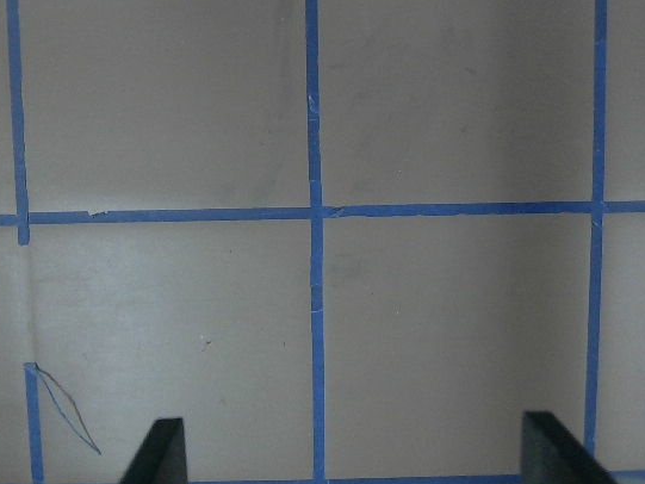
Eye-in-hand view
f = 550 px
Need depth of the point at (597, 248) from the camera.
a) 0.296 meters b) 0.183 meters c) 0.775 meters d) 0.479 meters
Answer:
d) 0.479 meters
Does the point at (270, 410) sit beyond the 0.2 meters mark from the camera?
a) Yes b) No
Answer:
a) Yes
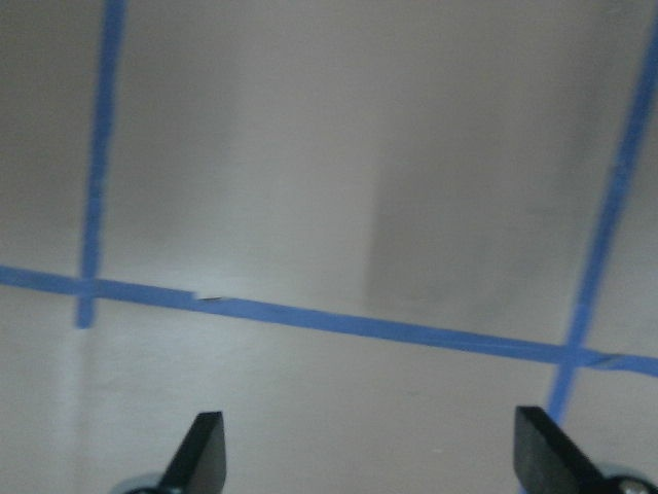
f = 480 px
Need depth of the point at (140, 424) from the camera.
a) 0.161 meters b) 0.097 meters c) 0.266 meters d) 0.059 meters
Answer:
c) 0.266 meters
Does the point at (496, 165) sit beyond the 0.09 meters mark from the camera?
a) No b) Yes
Answer:
b) Yes
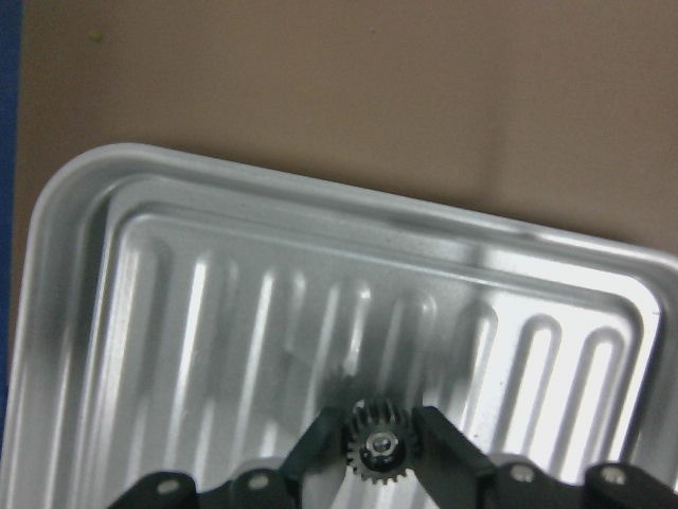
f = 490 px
Need depth of the point at (182, 319) from the camera.
a) 0.265 meters b) 0.149 meters
Answer:
b) 0.149 meters
Does the point at (360, 427) sit beyond the 0.08 meters mark from the camera?
a) Yes b) No
Answer:
a) Yes
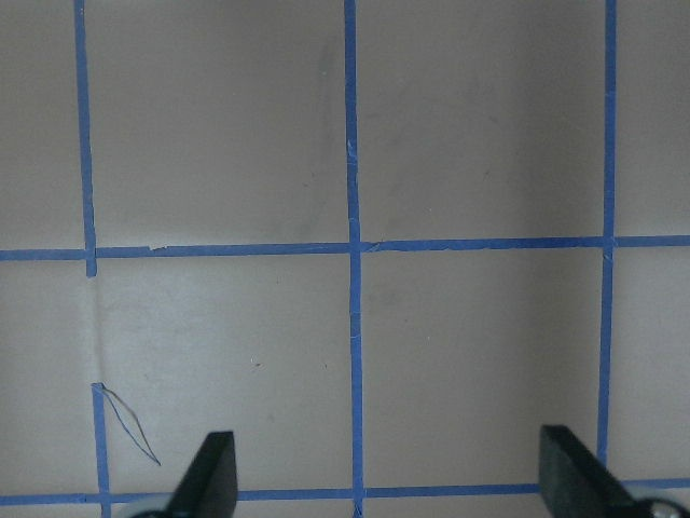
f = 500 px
Need depth of the point at (184, 383) from the camera.
a) 0.478 meters b) 0.842 meters c) 0.271 meters d) 1.484 meters
Answer:
a) 0.478 meters
Does the point at (198, 271) sit beyond the 1 meter mark from the camera?
a) No b) Yes
Answer:
a) No
